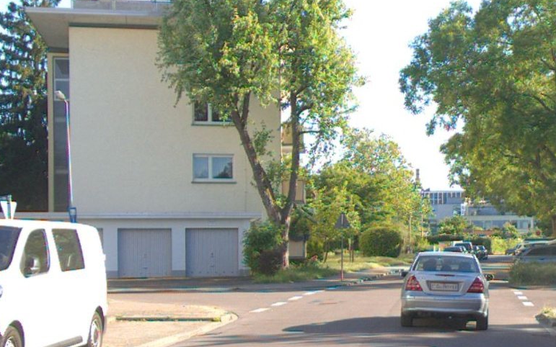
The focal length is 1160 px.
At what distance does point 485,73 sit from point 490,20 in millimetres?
4038

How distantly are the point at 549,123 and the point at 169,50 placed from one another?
17.2 meters

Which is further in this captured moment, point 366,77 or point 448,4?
point 366,77

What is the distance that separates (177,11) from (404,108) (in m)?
11.5

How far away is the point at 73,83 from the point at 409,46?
1925 cm

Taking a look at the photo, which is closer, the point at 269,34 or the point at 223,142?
the point at 269,34

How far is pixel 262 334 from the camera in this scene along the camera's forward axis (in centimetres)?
2178

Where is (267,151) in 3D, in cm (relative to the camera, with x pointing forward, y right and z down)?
(6006, -49, -107)

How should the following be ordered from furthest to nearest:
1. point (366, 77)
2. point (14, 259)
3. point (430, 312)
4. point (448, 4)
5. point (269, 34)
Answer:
1. point (366, 77)
2. point (269, 34)
3. point (448, 4)
4. point (430, 312)
5. point (14, 259)

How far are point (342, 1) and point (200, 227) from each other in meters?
12.3

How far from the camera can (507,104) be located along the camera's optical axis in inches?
1894

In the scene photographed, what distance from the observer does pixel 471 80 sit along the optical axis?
45.2 metres

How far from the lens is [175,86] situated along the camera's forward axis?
59906 mm

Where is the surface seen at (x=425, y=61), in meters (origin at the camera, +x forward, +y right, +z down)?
(48.28, 6.08, -4.44)

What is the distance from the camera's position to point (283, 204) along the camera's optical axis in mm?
58178

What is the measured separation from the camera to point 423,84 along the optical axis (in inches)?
1908

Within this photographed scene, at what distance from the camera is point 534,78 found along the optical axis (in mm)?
53985

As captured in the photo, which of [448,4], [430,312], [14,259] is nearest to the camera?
[14,259]

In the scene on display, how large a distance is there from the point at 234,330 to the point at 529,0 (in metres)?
28.7

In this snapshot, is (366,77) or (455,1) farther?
(366,77)

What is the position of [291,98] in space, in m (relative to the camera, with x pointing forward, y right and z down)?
(57.33, 0.69, -3.47)

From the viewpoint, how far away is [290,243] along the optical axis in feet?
197

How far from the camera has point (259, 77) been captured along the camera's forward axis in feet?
198
